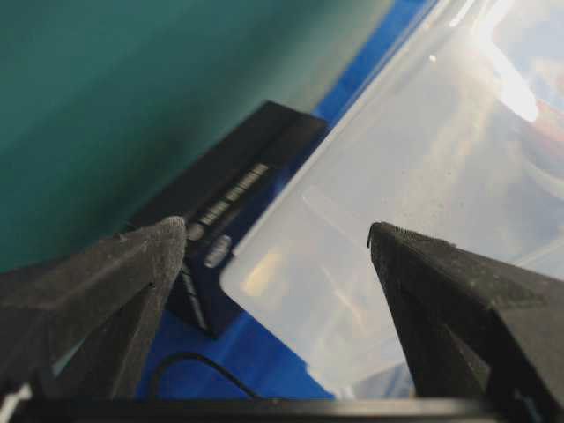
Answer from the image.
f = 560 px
- point (251, 381) distance to camera: 366 millimetres
- distance from camera to point (506, 347): 88 millimetres
- depth to point (508, 379): 87 millimetres
- which farther point (159, 339) or point (145, 272): point (159, 339)
- camera range to point (491, 224): 407 millimetres
- camera depth of point (38, 377): 89 millimetres
